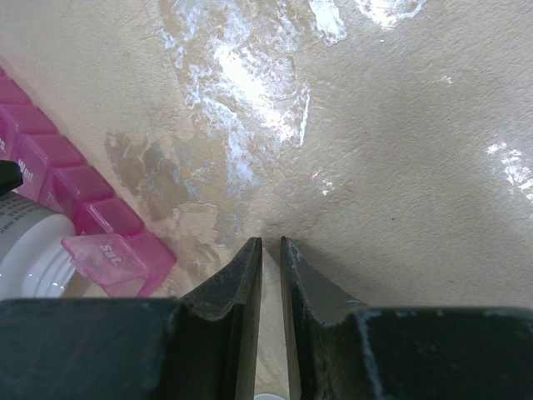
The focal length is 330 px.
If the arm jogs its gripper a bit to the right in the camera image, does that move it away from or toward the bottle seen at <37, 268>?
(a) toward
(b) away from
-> b
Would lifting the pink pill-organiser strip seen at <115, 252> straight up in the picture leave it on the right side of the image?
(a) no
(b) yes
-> a
